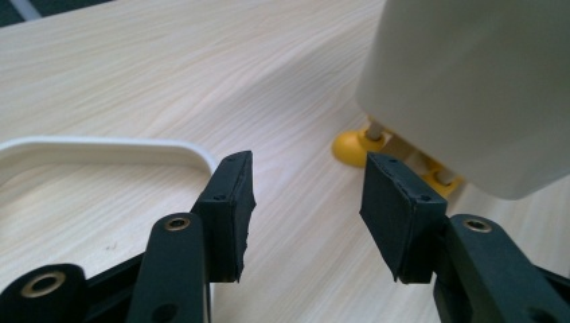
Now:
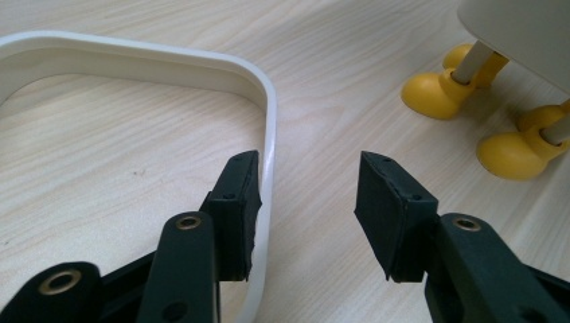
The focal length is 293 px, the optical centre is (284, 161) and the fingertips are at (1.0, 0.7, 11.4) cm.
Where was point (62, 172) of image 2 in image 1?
[45, 255]
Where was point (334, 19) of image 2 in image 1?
[275, 86]
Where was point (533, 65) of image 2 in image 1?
[409, 136]
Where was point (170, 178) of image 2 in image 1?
[138, 248]
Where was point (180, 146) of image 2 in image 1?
[145, 219]
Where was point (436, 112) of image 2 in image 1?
[359, 163]
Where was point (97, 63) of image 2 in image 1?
[70, 155]
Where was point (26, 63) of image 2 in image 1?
[9, 163]
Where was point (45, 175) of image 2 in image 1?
[30, 260]
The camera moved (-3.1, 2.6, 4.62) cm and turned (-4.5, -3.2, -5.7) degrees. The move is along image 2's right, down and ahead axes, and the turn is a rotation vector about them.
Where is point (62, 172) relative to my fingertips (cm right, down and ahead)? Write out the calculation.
Same point in image 1: (45, 255)
Lens distortion: small
With the camera's turn undone = (45, 255) rotated by (4.5, 3.2, 5.7) degrees = (69, 205)
Shift in y = 205 - 172 = 33 px
Pixels from centre = 205 - 161 = 44 px
Depth = (focal length × move down - pixels from centre × move ahead) / shift = (293 × 2.6 - 44 × 4.62) / 33 = (761.8 - 203.28) / 33 = 558.52 / 33 = 16.9 cm
Right of the camera ≈ -13.0 cm
Down from the camera ≈ 0.7 cm
Offset = (right, down, depth) - fingertips = (-13.0, 0.7, 16.9) - (1.0, 0.7, 11.4) = (-14.0, 0.0, 5.5) cm
Between the fingers? no
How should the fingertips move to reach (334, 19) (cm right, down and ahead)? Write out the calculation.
Same point in image 1: (275, 86)
Lens distortion: small
With the camera's turn undone = (275, 86) rotated by (4.5, 3.2, 5.7) degrees = (300, 61)
Shift in y = 61 - 19 = 42 px
Pixels from centre = 61 - 161 = -100 px
Depth = (focal length × move down - pixels from centre × move ahead) / shift = (293 × 2.6 - (-100) × 4.62) / 42 = (761.8 - (-462)) / 42 = 1223.8 / 42 = 29.1 cm
Right of the camera ≈ 4.9 cm
Down from the camera ≈ -14.2 cm
Offset = (right, down, depth) - fingertips = (4.9, -14.2, 29.1) - (1.0, 0.7, 11.4) = (3.9, -14.9, 17.7) cm
Between the fingers? no
